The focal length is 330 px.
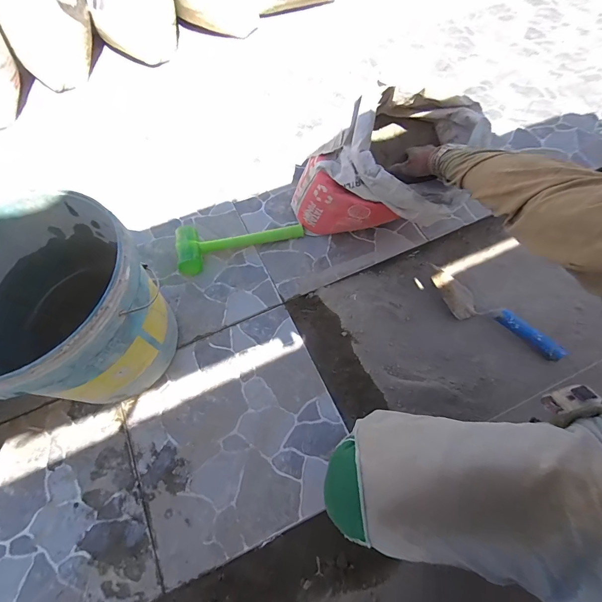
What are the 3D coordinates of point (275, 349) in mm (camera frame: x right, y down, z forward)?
(-59, 107, 716)

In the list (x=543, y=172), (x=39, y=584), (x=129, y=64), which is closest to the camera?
(x=543, y=172)

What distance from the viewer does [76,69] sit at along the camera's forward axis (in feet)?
3.385

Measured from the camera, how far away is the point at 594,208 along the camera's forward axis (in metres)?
0.320

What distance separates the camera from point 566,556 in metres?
0.368

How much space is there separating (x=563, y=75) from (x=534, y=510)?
4.270ft

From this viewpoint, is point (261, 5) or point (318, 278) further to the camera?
point (261, 5)

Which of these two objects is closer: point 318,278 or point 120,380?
point 120,380

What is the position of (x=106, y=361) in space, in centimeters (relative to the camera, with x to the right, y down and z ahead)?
(-29.6, 9.2, 47.6)

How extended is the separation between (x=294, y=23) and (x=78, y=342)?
1366mm

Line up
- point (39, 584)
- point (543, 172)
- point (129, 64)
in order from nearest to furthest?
point (543, 172), point (39, 584), point (129, 64)

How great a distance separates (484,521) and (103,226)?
0.683 metres

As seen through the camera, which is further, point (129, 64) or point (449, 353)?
point (129, 64)

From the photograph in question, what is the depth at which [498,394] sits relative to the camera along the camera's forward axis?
2.272 feet

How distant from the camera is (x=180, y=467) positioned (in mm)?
609

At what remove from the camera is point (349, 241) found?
2.763 feet

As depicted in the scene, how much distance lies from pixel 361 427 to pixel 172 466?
0.382 m

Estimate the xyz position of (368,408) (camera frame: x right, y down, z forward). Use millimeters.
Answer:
(136, 222, 680)

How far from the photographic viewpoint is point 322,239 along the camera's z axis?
842mm

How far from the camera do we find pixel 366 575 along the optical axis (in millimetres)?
579

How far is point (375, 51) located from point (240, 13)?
0.513 metres

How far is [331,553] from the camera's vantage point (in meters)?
0.583

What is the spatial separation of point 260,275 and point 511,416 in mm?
606
